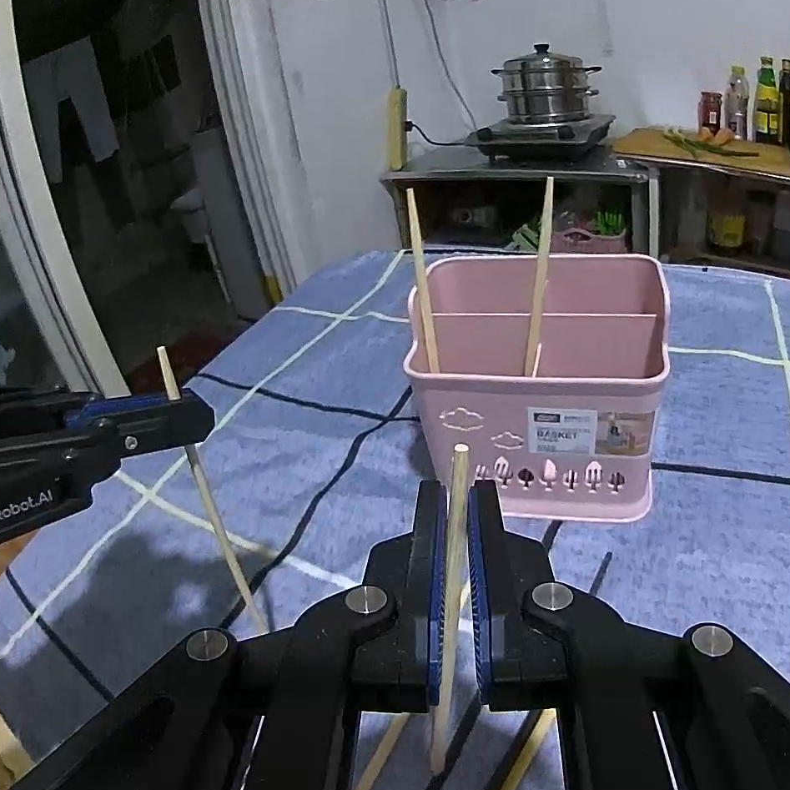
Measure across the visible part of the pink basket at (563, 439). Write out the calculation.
Actual size ≈ 13.6 cm
Edge pixels: (411, 385), (662, 388)
Size in pixels = √((662 − 411)² + (388 − 385)²) = 251 px
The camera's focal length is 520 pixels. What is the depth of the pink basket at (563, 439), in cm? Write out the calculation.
Depth = focal length × actual size ÷ size in pixels = 520 × 13.6 ÷ 251 = 28.2 cm
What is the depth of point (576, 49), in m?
1.352
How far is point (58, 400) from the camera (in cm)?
16.9
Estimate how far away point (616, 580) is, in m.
0.268
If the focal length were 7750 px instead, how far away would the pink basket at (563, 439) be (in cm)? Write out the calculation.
Depth = focal length × actual size ÷ size in pixels = 7750 × 13.6 ÷ 251 = 419.9 cm
